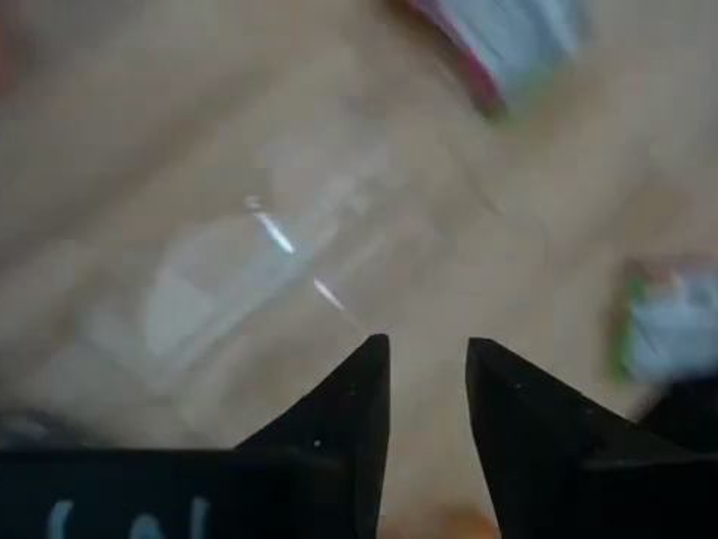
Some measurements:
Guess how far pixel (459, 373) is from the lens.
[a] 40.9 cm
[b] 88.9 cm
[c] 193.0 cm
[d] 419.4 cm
[a] 40.9 cm
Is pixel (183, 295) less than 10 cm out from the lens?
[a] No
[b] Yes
[a] No
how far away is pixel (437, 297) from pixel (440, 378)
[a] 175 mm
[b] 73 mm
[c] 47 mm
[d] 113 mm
[b] 73 mm
